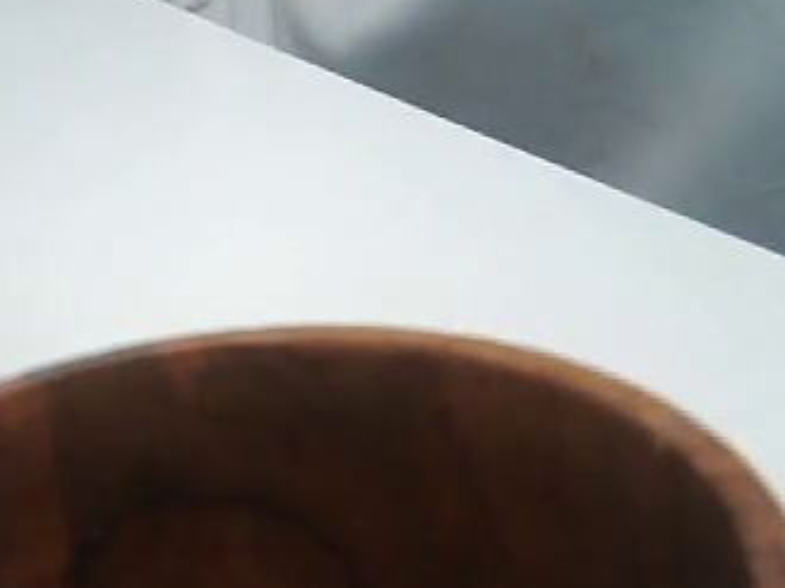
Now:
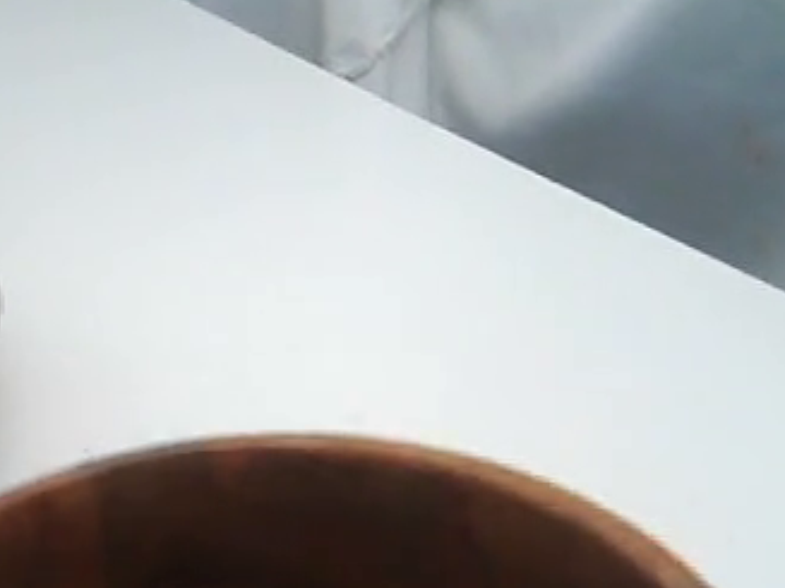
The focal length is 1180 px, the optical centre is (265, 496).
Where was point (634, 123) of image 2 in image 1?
[472, 37]
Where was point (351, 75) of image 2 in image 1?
[192, 6]
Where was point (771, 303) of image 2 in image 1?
[586, 202]
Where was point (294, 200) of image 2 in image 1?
[116, 133]
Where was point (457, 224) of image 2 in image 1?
[281, 146]
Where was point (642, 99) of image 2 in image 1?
[476, 12]
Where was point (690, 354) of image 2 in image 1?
[507, 258]
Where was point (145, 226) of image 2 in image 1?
out of view
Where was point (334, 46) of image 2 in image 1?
out of view
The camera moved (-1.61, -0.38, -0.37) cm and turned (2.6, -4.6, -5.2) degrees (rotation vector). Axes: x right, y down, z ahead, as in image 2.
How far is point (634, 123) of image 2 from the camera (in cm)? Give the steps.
In image 1: (472, 37)
Lens distortion: small
Without the rotation = (472, 37) rotated by (-2.6, 4.6, 5.2) degrees = (606, 114)
Parallax in x = 606 - 634 = -28 px
Pixels from centre = 606 - 265 = 341 px
Depth = (focal length · move right - pixels from centre · move ahead) / parallax = (1180 · (-1.61) - 341 · (-0.37)) / (-28) = (-1899.8 - (-126.17)) / (-28) = -1773.63 / (-28) = 63.3 cm
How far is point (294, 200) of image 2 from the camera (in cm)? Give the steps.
In image 1: (116, 133)
Lens distortion: small
Without the rotation = (116, 133) rotated by (-2.6, 4.6, 5.2) degrees = (243, 185)
Parallax in x = 243 - 294 = -51 px
Pixels from centre = 243 - 265 = -22 px
Depth = (focal length · move right - pixels from centre · move ahead) / parallax = (1180 · (-1.61) - (-22) · (-0.37)) / (-51) = (-1899.8 - 8.14) / (-51) = -1907.94 / (-51) = 37.4 cm
